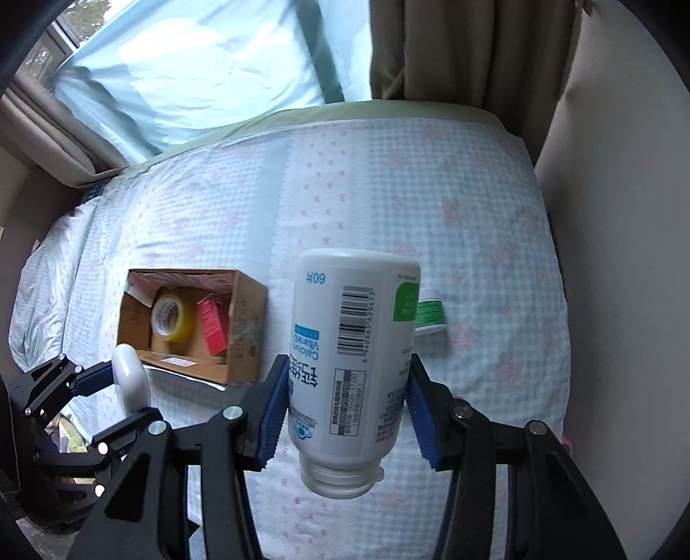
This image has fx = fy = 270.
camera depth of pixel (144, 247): 56 centimeters
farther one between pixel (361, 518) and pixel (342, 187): Pixel (342, 187)
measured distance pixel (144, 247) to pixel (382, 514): 82 centimeters
